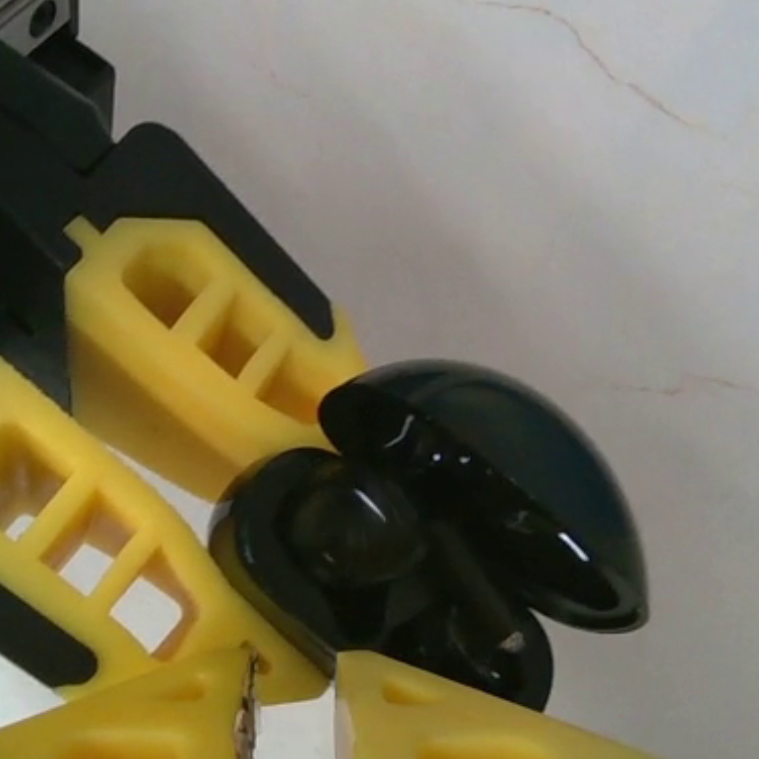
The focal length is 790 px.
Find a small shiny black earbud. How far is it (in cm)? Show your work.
Position in the image: (461, 513)
Opposite edges: (319, 662), (574, 427)
Apparent size = sqrt((574 - 319)^2 + (662 - 427)^2) = 347 px
True size ≈ 4.2 cm
Distance = focal length * true size / apparent size = 790 * 4.2 / 347 = 9.6 cm
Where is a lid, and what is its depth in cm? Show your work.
Position in the image: (483, 453)
Opposite edges: (377, 370), (647, 598)
Apparent size = sqrt((647 - 377)^2 + (598 - 370)^2) = 353 px
True size ≈ 4.2 cm
Distance = focal length * true size / apparent size = 790 * 4.2 / 353 = 9.4 cm
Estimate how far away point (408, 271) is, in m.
0.274
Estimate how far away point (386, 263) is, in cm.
27.5
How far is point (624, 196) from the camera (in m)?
0.286
